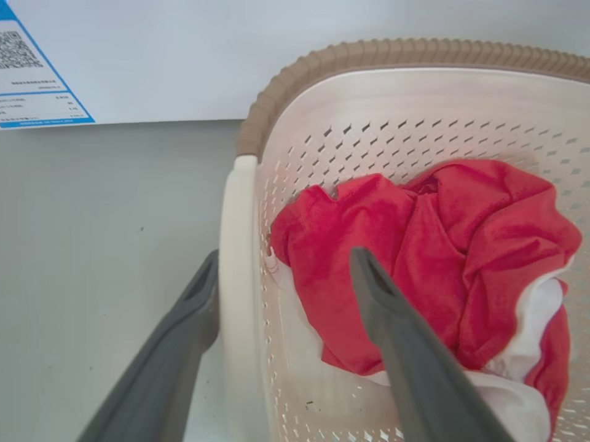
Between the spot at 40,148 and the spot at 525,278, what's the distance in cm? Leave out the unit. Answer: 37.1
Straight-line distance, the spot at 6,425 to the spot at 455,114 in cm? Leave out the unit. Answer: 36.8
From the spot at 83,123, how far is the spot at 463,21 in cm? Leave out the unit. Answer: 27.0
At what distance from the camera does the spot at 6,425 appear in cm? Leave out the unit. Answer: 19.3
